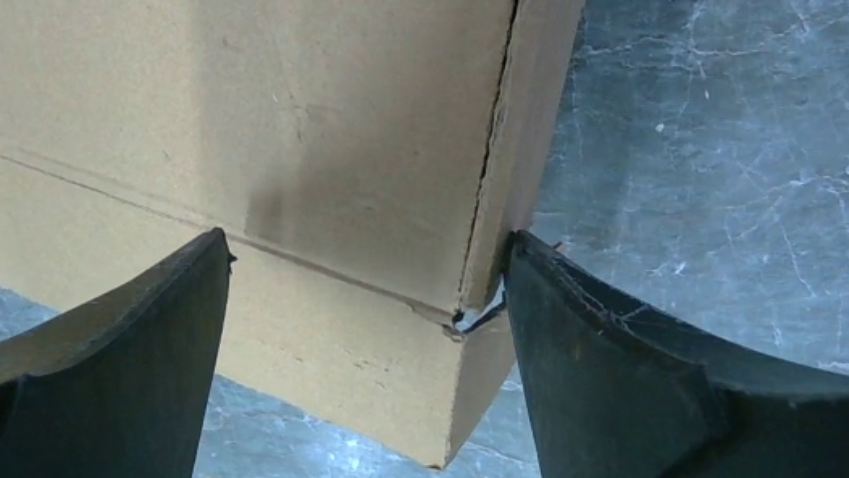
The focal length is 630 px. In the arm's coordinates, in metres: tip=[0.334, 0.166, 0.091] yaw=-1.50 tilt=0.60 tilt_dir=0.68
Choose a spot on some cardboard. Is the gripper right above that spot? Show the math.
Cardboard: at (162, 13)
Spot straight below the gripper: (363, 247)
Gap right in the picture: about -0.051 m
Gap up in the picture: about 0.052 m
Picture right, in the arm's axes = (cos(yaw), sin(yaw)) = (cos(-1.50), sin(-1.50)) = (0.071, -0.997)
Picture up, in the arm's axes = (-sin(yaw), cos(yaw)) = (0.997, 0.071)
Move = gap right * picture right + gap up * picture up = -0.051 * (0.071, -0.997) + 0.052 * (0.997, 0.071) = (0.048, 0.055) m
Target = tip + move = (0.334, 0.166) + (0.048, 0.055) = (0.382, 0.221) m
Distance to move = sqrt(0.048^2 + 0.055^2) = 0.073 m
Lined up (within 0.02 m)? 0.073 >= 0.02, so no
